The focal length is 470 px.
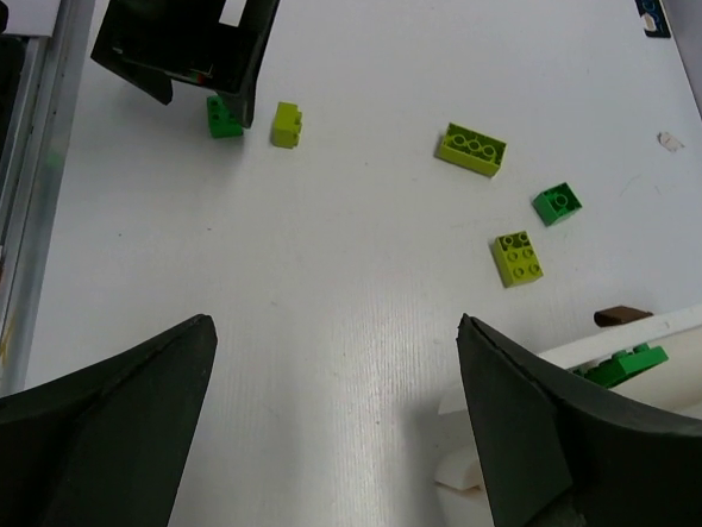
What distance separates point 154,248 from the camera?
0.43 m

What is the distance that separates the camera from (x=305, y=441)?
38.4cm

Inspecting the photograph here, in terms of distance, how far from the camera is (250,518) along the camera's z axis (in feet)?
1.18

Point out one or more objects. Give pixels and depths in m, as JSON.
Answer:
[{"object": "pulled-out white drawer", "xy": [689, 322], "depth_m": 0.288}, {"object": "green lego", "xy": [625, 364], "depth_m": 0.277}, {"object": "brown knob", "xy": [622, 317], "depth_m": 0.308}]

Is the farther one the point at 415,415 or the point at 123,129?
the point at 123,129

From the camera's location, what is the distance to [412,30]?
1.815ft

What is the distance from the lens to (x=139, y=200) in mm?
447

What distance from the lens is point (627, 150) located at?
20.45 inches

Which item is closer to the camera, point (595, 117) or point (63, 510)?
point (63, 510)

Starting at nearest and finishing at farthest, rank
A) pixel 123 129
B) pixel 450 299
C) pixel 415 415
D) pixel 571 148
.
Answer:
1. pixel 415 415
2. pixel 450 299
3. pixel 123 129
4. pixel 571 148

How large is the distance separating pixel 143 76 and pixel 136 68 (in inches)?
0.44

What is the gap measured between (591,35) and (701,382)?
44.3 centimetres

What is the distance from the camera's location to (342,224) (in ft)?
1.50

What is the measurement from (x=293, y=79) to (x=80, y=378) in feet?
1.57

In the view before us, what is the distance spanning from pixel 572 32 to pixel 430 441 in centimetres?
51.7

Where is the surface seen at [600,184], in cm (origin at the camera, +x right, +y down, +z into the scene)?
(27.0, -8.5, 50.0)

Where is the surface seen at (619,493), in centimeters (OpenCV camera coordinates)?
(3.6, 3.0, 6.0)

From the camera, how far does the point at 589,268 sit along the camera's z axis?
0.46 metres
